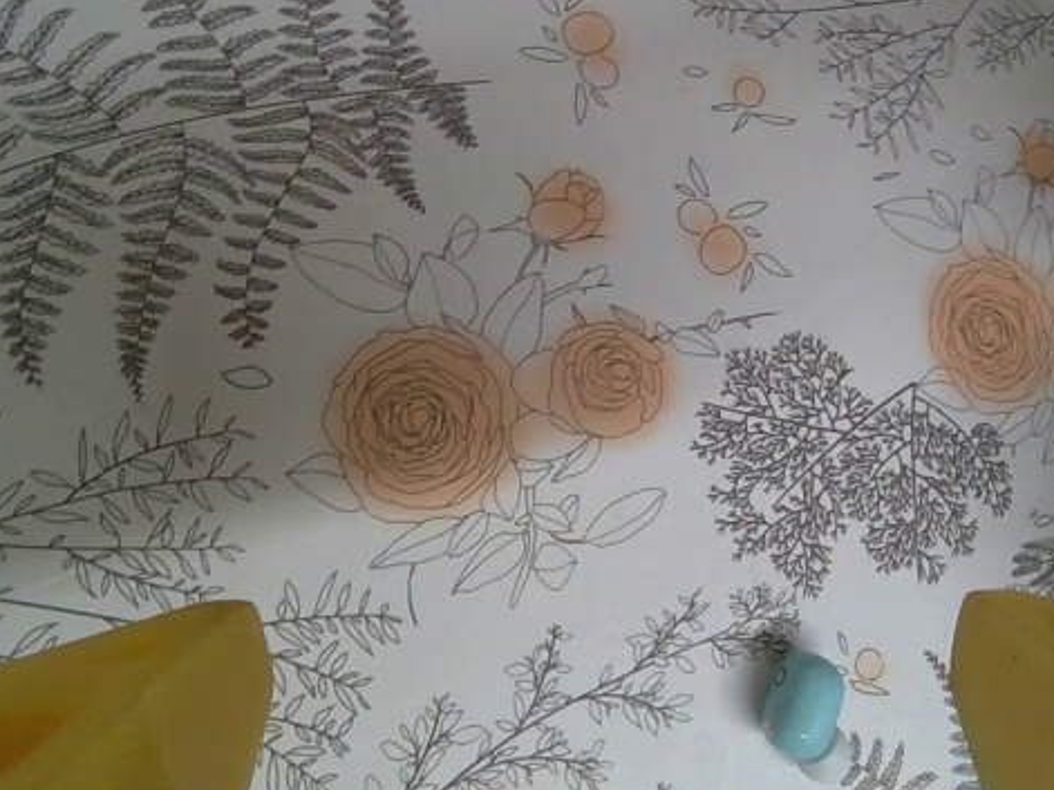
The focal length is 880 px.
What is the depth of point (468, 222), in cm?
19.4
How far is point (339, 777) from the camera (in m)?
0.17
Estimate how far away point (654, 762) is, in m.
0.18
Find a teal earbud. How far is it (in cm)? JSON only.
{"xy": [804, 703], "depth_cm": 18.2}
